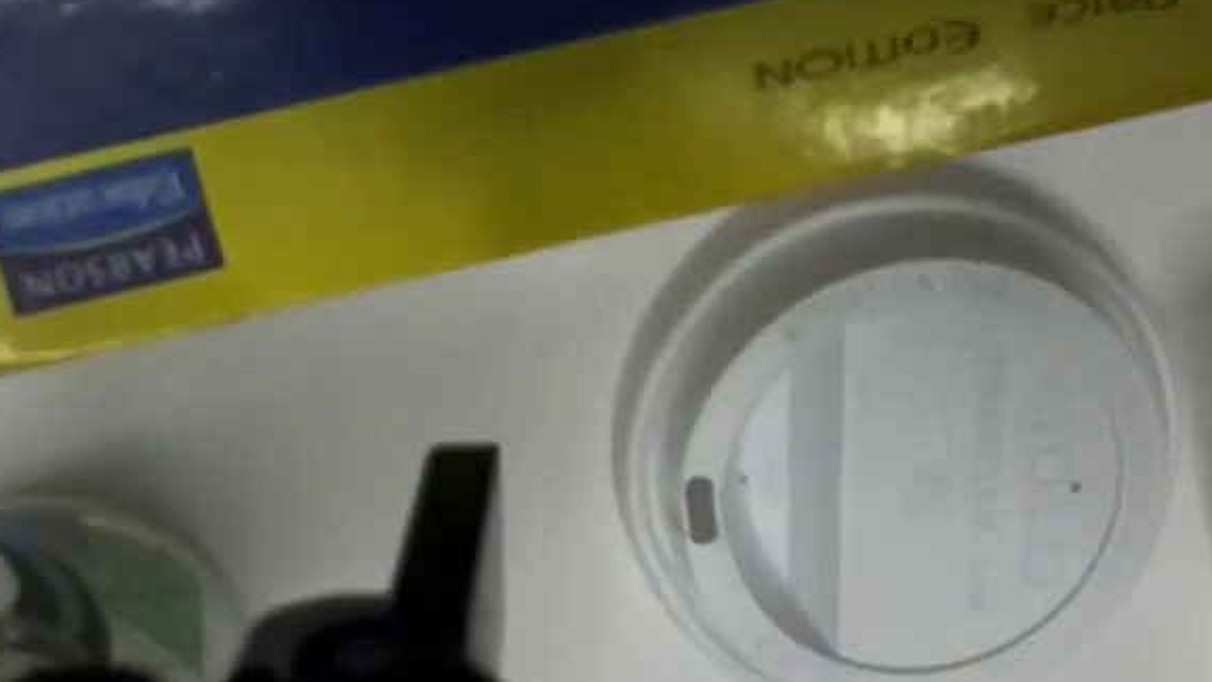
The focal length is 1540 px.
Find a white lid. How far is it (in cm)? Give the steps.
Pixel: (895, 394)
Opposite edges: (621, 505), (1166, 393)
Span in the image = sqrt((1166 - 621)**2 + (505 - 393)**2) = 556 px
Actual span ~ 8.8 cm
Depth = focal length * actual span / span in the image = 1540 * 8.8 / 556 = 24.4 cm
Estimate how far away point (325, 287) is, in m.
0.187
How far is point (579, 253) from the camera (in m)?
0.235
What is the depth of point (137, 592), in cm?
21.8
